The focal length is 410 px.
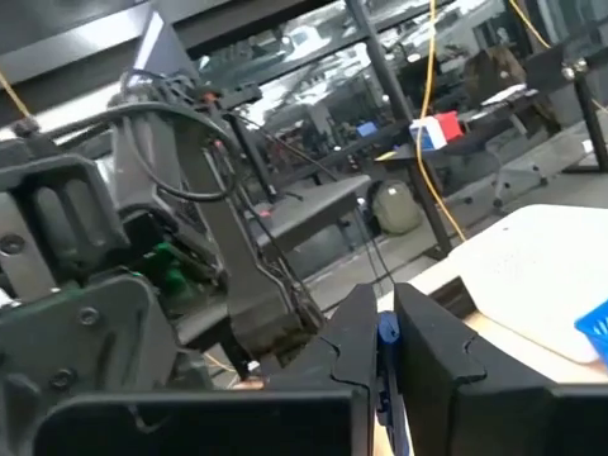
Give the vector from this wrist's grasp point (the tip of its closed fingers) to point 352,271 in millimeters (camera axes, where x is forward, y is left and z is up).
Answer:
(3182, -378, -332)

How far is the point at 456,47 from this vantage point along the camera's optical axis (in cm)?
348.9

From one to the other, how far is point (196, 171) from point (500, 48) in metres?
2.950

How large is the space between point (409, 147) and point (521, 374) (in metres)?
2.445

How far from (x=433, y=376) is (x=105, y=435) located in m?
0.048

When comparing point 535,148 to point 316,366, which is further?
point 535,148

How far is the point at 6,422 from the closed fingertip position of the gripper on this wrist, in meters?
0.109

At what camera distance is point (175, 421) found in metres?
0.036

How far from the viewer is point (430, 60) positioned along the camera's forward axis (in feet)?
10.908

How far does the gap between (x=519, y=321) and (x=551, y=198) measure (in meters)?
2.886

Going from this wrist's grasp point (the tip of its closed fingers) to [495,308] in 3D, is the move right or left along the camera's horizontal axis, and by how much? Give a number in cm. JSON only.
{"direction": "right", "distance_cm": 20.3}

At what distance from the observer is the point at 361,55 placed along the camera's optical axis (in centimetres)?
334.2

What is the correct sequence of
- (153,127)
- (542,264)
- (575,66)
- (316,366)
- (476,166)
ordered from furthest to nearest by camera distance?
1. (476,166)
2. (575,66)
3. (542,264)
4. (153,127)
5. (316,366)

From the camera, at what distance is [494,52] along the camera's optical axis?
2739mm

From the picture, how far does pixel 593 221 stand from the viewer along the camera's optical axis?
426 millimetres

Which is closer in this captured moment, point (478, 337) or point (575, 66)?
point (478, 337)

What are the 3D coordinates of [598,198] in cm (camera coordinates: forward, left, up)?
(246.0, -190.8, 19.4)

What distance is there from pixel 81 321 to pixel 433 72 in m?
3.731

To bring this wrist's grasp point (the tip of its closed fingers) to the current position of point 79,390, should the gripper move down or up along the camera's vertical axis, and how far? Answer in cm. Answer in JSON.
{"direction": "down", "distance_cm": 2.9}

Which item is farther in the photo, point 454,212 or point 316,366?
point 454,212

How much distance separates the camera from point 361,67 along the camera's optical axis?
11.002 ft

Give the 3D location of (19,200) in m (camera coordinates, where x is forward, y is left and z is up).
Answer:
(0.140, 0.090, 0.009)

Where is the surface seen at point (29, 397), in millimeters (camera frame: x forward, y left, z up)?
(124, 77, -48)

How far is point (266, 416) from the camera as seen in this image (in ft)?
0.116

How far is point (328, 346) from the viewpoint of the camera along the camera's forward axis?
70mm

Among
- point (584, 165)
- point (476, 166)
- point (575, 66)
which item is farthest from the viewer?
point (476, 166)

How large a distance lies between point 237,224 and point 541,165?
11.819ft
